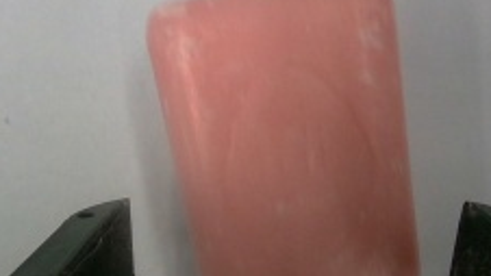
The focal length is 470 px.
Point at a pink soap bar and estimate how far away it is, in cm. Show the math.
Pixel: (287, 146)
Opposite edges: (178, 174), (404, 129)
Size in pixels = sqrt((404 - 178)^2 + (174 - 129)^2) = 230 px
Physical size: about 5.1 cm
Distance from the camera = focal length * physical size / size in pixels = 470 * 5.1 / 230 = 10.4 cm
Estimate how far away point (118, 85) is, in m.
0.126
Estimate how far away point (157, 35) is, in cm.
9.9
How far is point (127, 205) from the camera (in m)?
0.099
